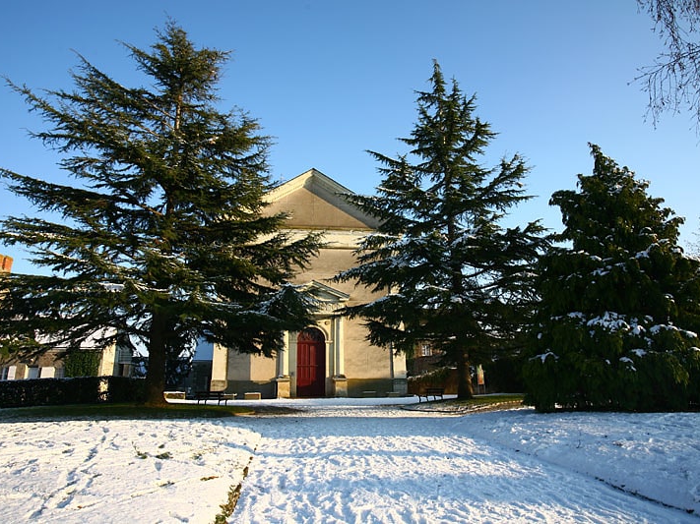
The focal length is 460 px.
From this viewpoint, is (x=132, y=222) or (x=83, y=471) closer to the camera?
(x=83, y=471)

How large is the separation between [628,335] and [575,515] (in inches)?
221

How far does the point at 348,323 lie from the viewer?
22.9m

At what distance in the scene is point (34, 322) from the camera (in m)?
10.2

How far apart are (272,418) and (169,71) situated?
10.5 metres

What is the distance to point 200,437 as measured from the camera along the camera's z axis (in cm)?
754

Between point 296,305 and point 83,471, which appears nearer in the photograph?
point 83,471

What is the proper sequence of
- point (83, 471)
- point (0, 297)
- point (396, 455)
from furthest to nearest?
point (0, 297)
point (396, 455)
point (83, 471)

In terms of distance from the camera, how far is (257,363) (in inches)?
847

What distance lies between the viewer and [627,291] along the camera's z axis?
30.3 feet

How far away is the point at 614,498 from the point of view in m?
4.55

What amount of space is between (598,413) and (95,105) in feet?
45.9

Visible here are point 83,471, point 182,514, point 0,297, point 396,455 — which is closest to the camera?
point 182,514

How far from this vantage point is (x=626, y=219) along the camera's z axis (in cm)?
997

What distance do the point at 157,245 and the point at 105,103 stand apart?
4.53m

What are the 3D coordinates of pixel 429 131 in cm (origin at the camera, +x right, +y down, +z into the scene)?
(273, -448, 1582)

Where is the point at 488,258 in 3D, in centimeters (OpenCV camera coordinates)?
(428, -12, 1425)

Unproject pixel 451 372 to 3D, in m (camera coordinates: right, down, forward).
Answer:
(5.08, 5.53, 23.18)

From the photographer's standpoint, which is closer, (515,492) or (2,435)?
(515,492)

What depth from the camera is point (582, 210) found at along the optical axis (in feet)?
34.1

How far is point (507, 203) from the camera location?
608 inches

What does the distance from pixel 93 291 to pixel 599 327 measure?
34.4 ft

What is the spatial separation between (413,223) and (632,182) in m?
6.88
